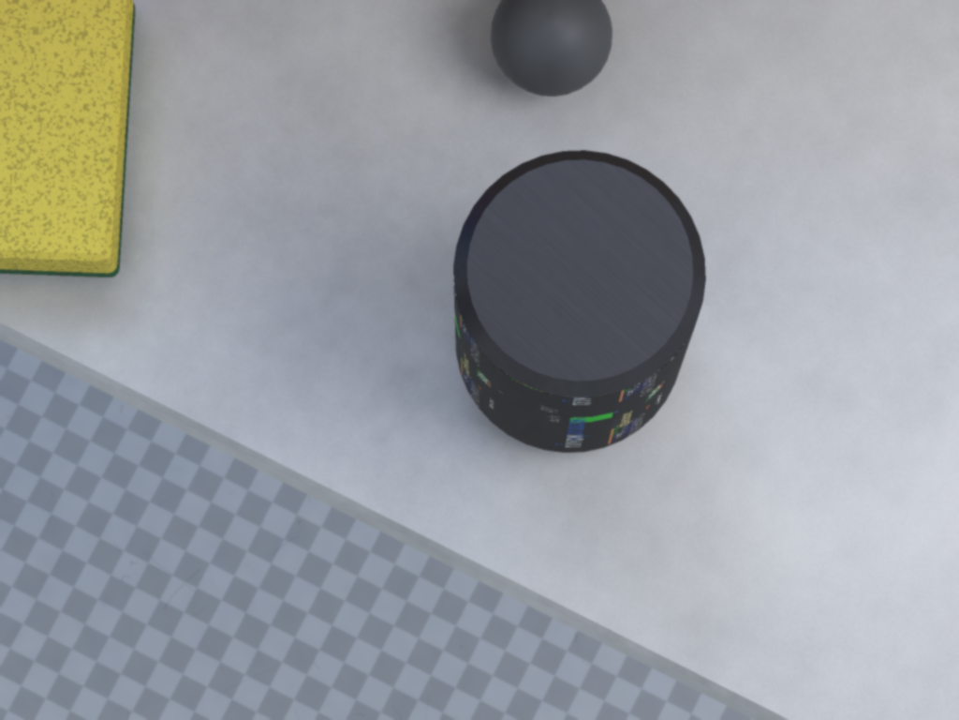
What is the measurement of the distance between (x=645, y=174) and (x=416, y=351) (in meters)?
0.132

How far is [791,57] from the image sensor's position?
3.387 ft

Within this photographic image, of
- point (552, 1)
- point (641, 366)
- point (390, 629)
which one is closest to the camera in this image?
point (641, 366)

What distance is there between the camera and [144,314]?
3.332 feet

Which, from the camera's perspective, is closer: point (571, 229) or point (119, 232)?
point (571, 229)

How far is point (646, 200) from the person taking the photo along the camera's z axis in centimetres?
91.0

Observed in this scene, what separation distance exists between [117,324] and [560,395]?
182 millimetres

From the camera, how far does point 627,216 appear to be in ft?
2.982

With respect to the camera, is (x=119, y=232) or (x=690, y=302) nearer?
(x=690, y=302)

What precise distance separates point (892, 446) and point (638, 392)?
0.125 metres

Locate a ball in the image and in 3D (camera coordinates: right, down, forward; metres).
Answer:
(551, 43), at (0.023, -0.101, 0.993)

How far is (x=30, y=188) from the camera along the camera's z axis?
0.995 meters

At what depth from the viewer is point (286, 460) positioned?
1.006 m

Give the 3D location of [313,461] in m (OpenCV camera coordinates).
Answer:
(-0.054, 0.033, 1.006)

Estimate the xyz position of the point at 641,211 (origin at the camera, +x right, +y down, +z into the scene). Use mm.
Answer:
(47, -43, 909)

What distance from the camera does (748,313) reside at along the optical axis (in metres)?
1.016

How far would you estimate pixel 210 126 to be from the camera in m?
1.028

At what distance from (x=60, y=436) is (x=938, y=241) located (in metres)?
0.778
